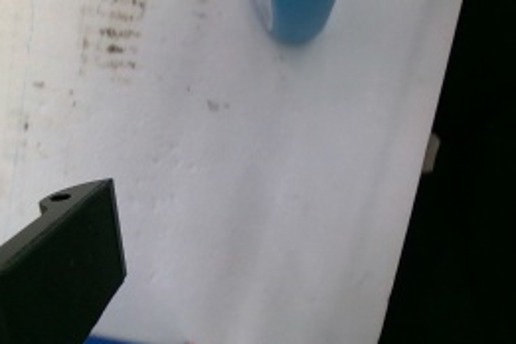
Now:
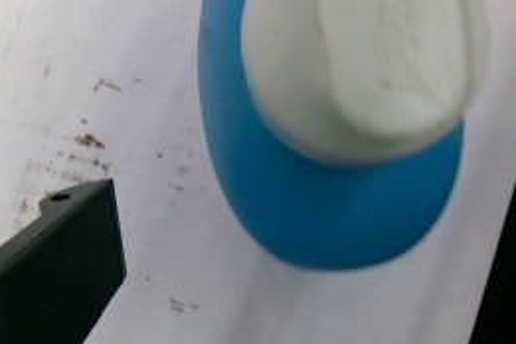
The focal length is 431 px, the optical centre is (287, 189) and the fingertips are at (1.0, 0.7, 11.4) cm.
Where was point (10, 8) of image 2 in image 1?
out of view
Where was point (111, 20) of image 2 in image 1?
out of view
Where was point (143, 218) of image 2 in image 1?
[177, 42]
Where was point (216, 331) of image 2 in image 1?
[245, 121]
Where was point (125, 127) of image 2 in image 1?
out of view
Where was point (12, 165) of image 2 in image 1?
[69, 11]
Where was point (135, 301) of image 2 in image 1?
[181, 107]
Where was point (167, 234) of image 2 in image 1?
[197, 52]
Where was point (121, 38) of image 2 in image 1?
out of view
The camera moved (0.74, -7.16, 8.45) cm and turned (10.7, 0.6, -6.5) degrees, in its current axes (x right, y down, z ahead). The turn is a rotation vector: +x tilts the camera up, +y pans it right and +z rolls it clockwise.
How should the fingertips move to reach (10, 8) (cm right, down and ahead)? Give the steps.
In image 1: out of view, so can't triangulate
Estimated depth ≈ 24.2 cm
Right of the camera ≈ -15.7 cm
Down from the camera ≈ -10.3 cm
Offset = (right, down, depth) - fingertips = (-15.7, -10.3, 24.2) - (1.0, 0.7, 11.4) = (-16.7, -11.0, 12.8) cm
Is that point where the fingertips would close? no
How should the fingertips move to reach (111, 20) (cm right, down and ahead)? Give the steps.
In image 1: out of view, so can't triangulate
Estimated depth ≈ 24.4 cm
Right of the camera = (x - centre x) × depth / focal length = (111 - 287) × 24.4 / 431 = -10.0 cm
Down from the camera = (y - centre y) × depth / focal length = (20 - 189) × 24.4 / 431 = -9.6 cm
Offset = (right, down, depth) - fingertips = (-10.0, -9.6, 24.4) - (1.0, 0.7, 11.4) = (-11.0, -10.3, 13.0) cm
Is that point where the fingertips would close? no
